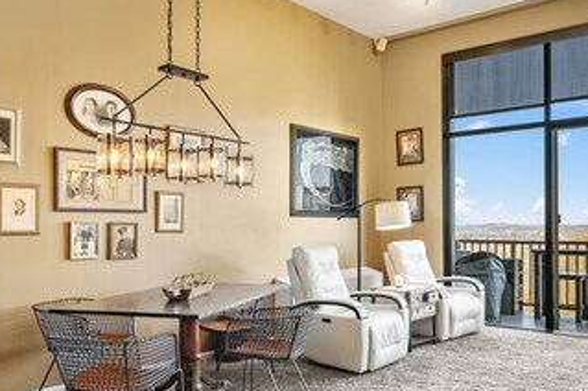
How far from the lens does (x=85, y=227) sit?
13.6ft

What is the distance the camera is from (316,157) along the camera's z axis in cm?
622

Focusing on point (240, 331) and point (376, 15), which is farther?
point (376, 15)

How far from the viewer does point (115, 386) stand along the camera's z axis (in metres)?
2.63

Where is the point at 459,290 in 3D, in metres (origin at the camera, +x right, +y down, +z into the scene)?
(1.89, 1.08, 5.98)

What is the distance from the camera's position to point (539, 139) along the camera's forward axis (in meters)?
5.97

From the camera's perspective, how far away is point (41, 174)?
13.0 feet

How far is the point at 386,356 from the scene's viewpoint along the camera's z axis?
4.36m

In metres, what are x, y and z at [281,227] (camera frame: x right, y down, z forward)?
(-0.12, 0.35, 5.73)

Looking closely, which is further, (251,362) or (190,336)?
(251,362)

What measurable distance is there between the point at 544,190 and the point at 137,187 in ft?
14.0

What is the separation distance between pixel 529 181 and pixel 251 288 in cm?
375

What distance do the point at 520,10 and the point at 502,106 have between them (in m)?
1.05

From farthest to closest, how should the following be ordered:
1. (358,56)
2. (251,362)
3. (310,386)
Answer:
(358,56)
(251,362)
(310,386)

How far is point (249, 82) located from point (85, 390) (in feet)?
11.7

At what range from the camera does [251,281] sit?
5.36 m

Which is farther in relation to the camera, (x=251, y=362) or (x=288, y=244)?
(x=288, y=244)

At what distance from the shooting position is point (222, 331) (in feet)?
13.0

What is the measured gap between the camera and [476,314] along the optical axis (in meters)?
5.65

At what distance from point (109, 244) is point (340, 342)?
195 cm

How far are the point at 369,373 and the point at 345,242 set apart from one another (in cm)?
251

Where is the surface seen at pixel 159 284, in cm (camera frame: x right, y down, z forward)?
(-110, 75, 457)

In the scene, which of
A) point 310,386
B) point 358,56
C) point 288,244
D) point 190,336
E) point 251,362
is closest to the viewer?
point 190,336
